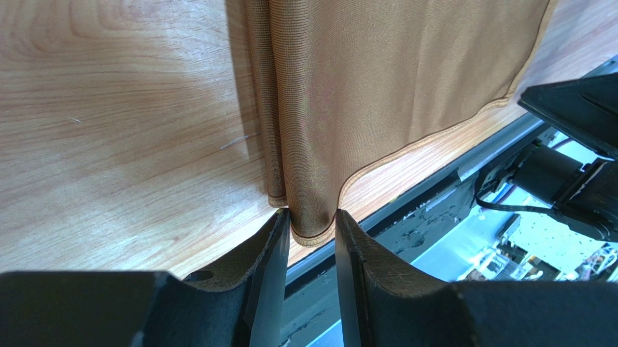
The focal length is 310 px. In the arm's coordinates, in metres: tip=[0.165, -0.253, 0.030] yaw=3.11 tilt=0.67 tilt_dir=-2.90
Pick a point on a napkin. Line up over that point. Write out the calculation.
Napkin: at (384, 79)
Where the gripper would land: (308, 213)
Error right in the picture ≈ 0.065 m
Error up in the picture ≈ 0.044 m
Picture right, in the arm's axes = (cos(yaw), sin(yaw)) = (cos(3.11), sin(3.11)) = (-1.000, 0.032)
Picture up, in the arm's axes = (-sin(yaw), cos(yaw)) = (-0.032, -1.000)
Move = error right × picture right + error up × picture up = 0.065 × (-1.000, 0.032) + 0.044 × (-0.032, -1.000) = (-0.066, -0.042) m
Target = tip + move = (0.165, -0.253) + (-0.066, -0.042) = (0.099, -0.295) m
Distance to move = √((-0.066)² + (-0.042)²) = 0.078 m
Already lined up (within 0.02 m)? 0.078 ≥ 0.02, so no
